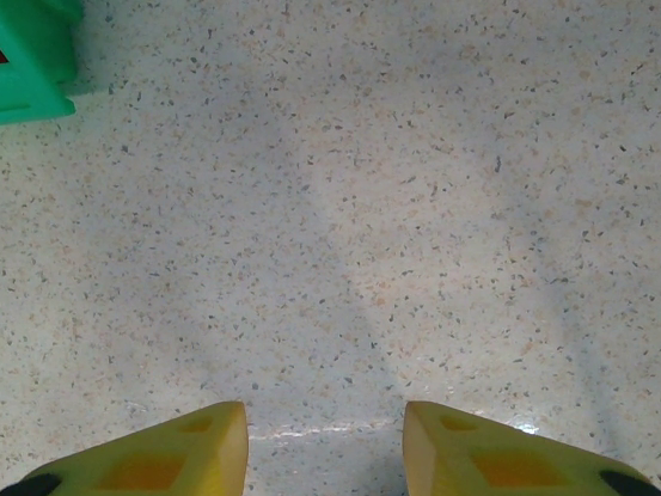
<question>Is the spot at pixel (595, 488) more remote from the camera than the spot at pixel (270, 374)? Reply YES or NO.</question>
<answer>NO</answer>
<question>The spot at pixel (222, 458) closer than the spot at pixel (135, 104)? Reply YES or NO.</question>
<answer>YES</answer>
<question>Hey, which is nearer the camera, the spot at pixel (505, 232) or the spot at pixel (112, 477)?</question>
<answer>spot at pixel (112, 477)</answer>
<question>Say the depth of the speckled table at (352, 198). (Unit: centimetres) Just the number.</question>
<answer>23.8</answer>
